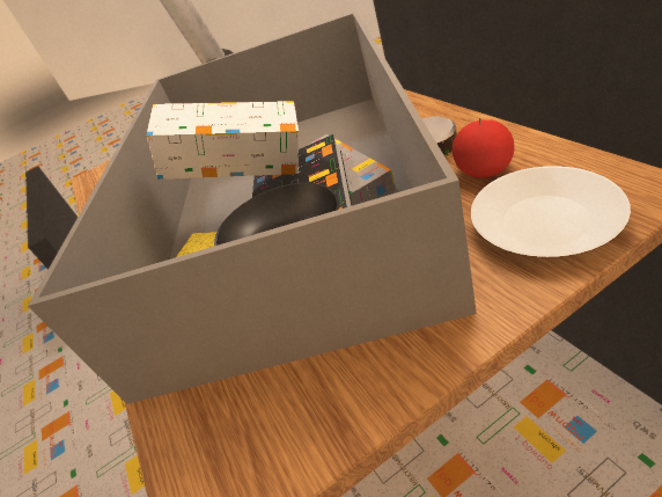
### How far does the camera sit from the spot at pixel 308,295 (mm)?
453

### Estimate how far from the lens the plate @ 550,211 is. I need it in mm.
569

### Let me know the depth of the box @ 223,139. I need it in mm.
621

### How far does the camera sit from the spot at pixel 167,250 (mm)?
722

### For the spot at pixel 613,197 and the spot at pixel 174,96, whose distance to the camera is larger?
spot at pixel 174,96

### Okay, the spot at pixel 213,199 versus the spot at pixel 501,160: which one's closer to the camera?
spot at pixel 501,160

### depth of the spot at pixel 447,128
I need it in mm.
718

